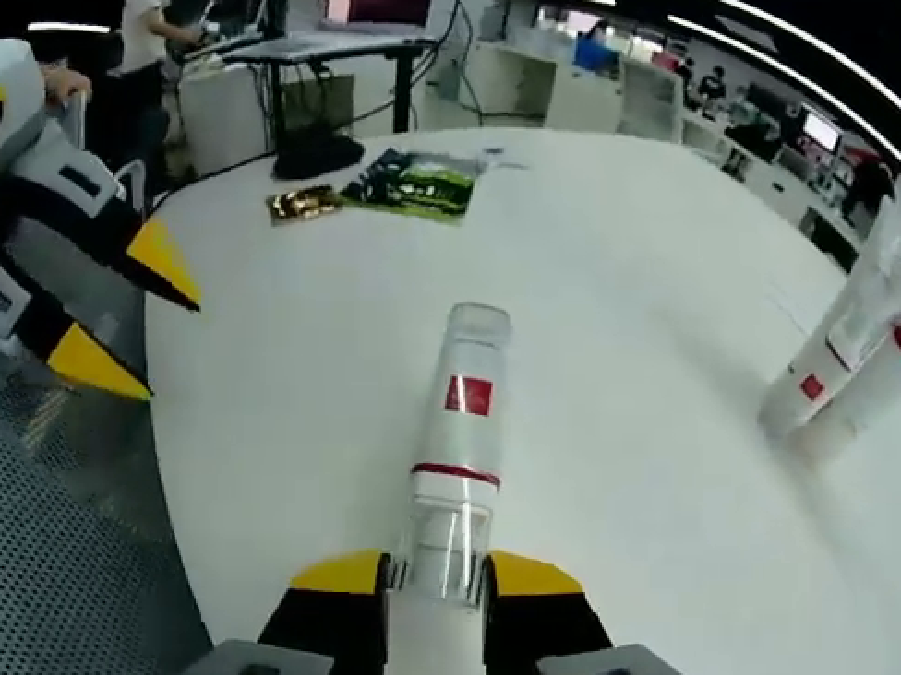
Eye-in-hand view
From where the picture was taken, the white bottle is about 13 centimeters away.
The distance from the white table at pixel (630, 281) to the white bottle at pixel (455, 426) is 24 centimeters.
